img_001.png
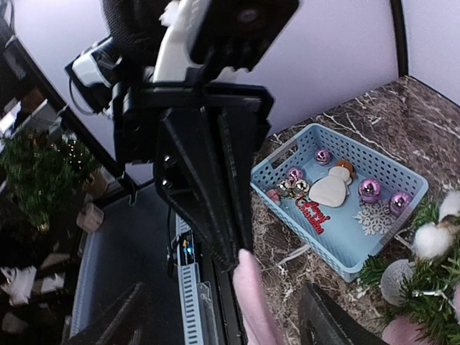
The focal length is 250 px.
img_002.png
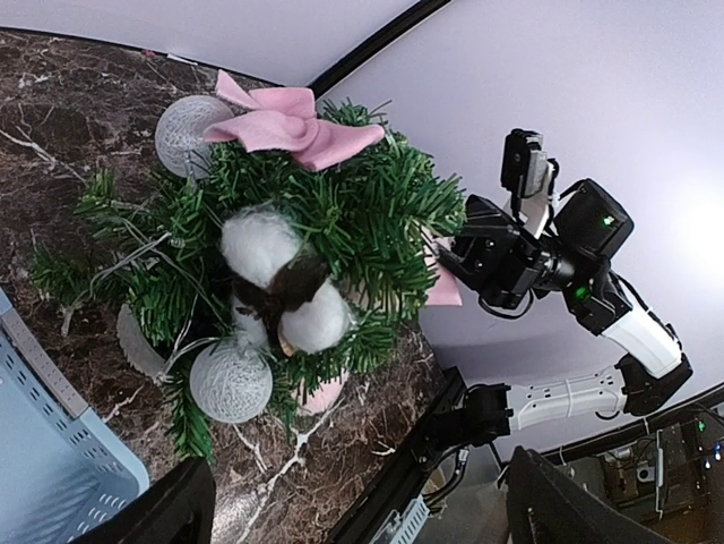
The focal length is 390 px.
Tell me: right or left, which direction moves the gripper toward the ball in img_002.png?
left
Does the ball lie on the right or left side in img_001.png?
right
